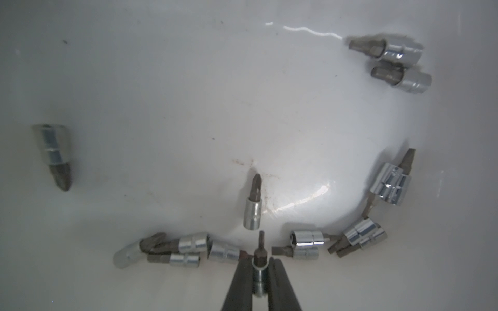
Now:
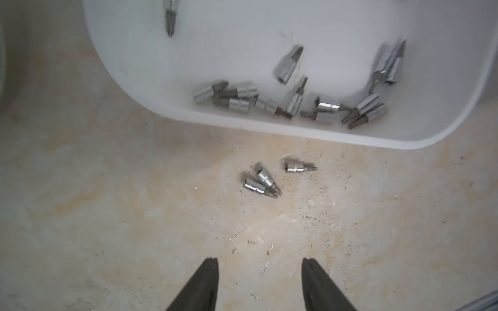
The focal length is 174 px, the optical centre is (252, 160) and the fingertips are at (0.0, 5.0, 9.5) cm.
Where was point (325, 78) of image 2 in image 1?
[303, 203]
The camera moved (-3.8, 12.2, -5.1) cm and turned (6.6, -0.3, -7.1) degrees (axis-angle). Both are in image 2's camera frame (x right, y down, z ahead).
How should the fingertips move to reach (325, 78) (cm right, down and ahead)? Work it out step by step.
Same point in image 1: (303, 203)
Lens distortion: small
With the camera's turn undone = (303, 203) rotated by (-6.6, 0.3, 7.1) degrees = (299, 231)
Shift in y = 231 − 78 = 153 px
Pixels from centre = 231 − 160 = 71 px
Depth = (focal length × move down − pixels from centre × move ahead) ÷ shift = (174 × 12.2 − 71 × (-5.1)) ÷ 153 = (2122.8 − (-362.1)) ÷ 153 = 2484.9 ÷ 153 = 16.2 cm
Right of the camera ≈ 6.8 cm
Down from the camera ≈ -7.2 cm
Offset = (right, down, depth) − fingertips = (6.8, -7.2, 16.2) − (0.0, 5.0, 9.5) = (6.8, -12.2, 6.7) cm
Between the fingers? no
